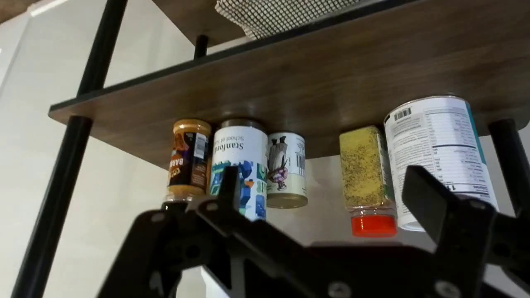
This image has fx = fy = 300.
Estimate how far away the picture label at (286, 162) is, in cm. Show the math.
True span ≈ 11.4 cm
Endpoints: (286, 132), (287, 208)
Span in the image = √((287 - 286)² + (208 - 132)²) = 76 px
Depth = focal length × true span / span in the image = 300 × 11.4 / 76 = 45.0 cm
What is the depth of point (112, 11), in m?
0.51
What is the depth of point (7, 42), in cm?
153.6
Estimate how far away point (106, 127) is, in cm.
44.2
